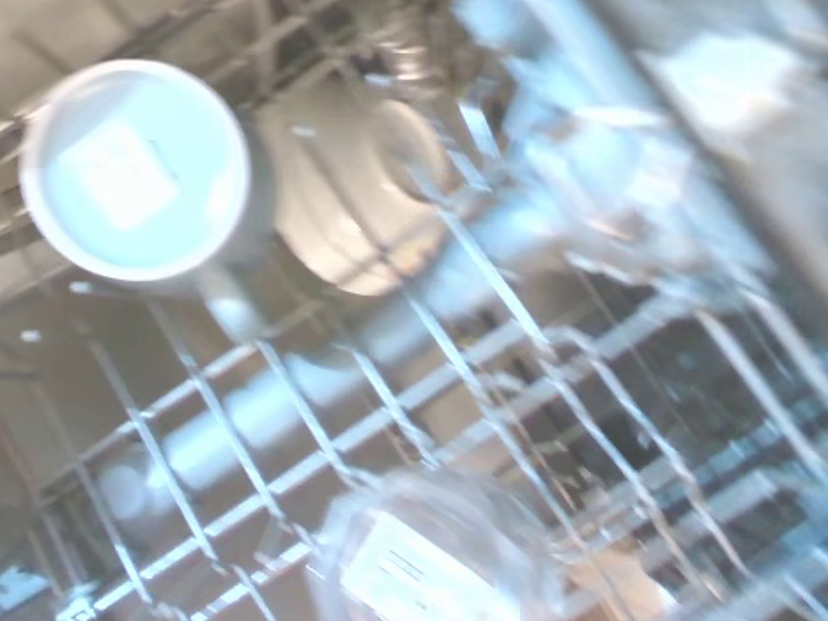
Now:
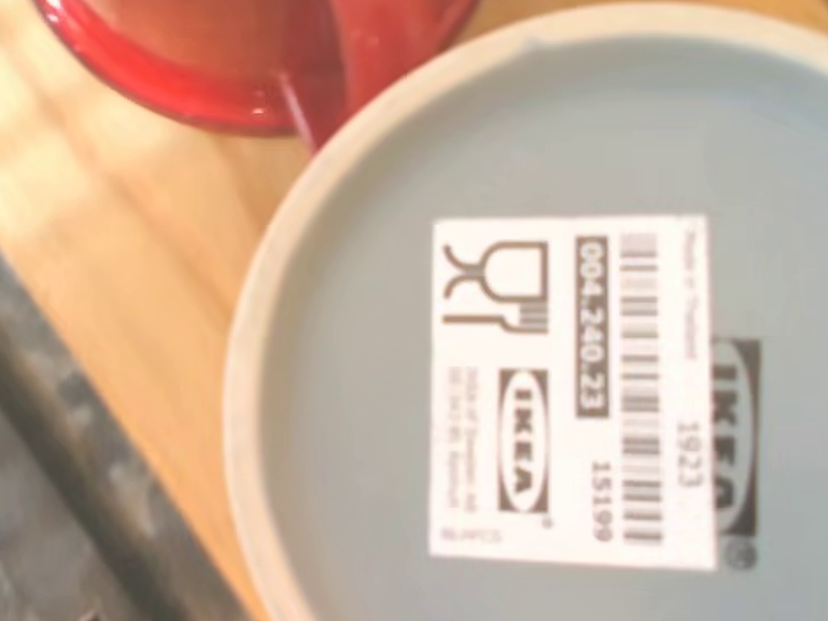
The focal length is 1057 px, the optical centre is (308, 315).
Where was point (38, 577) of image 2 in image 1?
out of view
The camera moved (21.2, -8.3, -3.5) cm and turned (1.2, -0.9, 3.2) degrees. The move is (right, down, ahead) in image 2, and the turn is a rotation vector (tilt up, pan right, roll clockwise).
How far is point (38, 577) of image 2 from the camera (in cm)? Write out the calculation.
Same point in image 1: out of view, so can't triangulate
Depth by eye ≈ 26.0 cm
